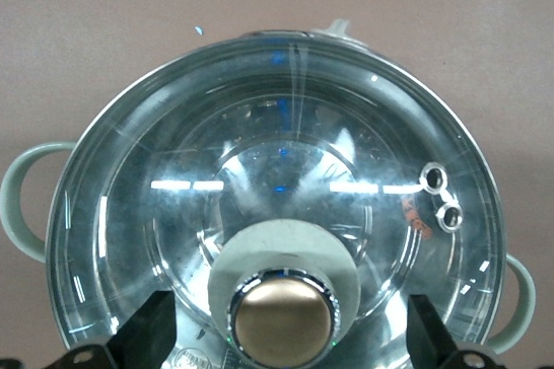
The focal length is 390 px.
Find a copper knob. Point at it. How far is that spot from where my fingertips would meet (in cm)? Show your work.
Where the fingertips would meet: pixel (292, 315), depth ≈ 16.4 cm
Copper knob: pixel (284, 322), depth ≈ 14.5 cm
Ahead = object depth − fingertip depth = 14.5 − 16.4 = -1.9 cm
Right of the fingertips ≈ -0.2 cm
Down from the fingertips ≈ -0.4 cm
Distance = √(ahead² + right² + down²) = √((-1.9)² + (-0.2)² + (-0.4)²) = 2.0 cm
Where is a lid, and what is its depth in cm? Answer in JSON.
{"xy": [293, 143], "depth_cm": 20.4}
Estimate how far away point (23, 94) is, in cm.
31.4
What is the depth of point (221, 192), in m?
0.207
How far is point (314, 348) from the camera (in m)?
0.147
